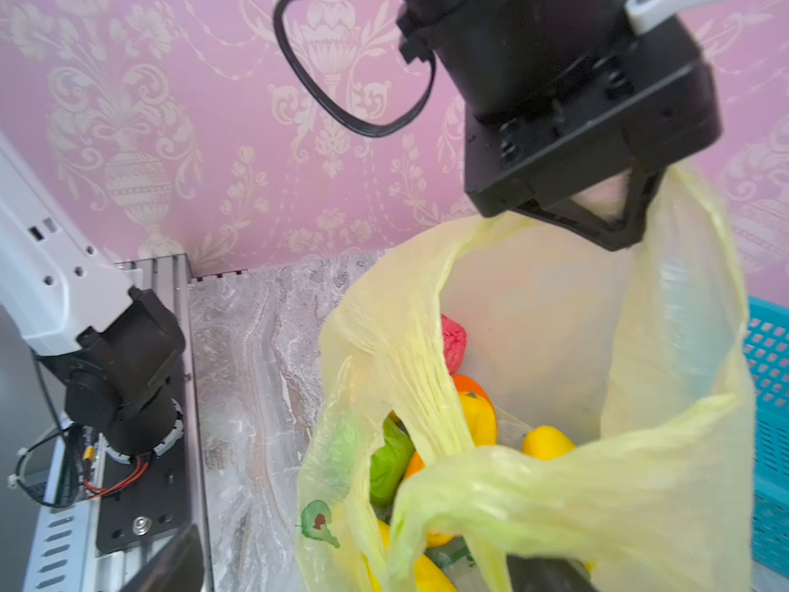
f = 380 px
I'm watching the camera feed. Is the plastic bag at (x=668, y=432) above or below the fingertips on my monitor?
The plastic bag at (x=668, y=432) appears above the fingertips in the photo.

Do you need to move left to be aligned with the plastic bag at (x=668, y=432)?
No

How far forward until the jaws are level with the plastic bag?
16 millimeters along the approach axis.

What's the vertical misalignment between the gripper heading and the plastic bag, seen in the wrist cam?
Just 18 millimeters up.

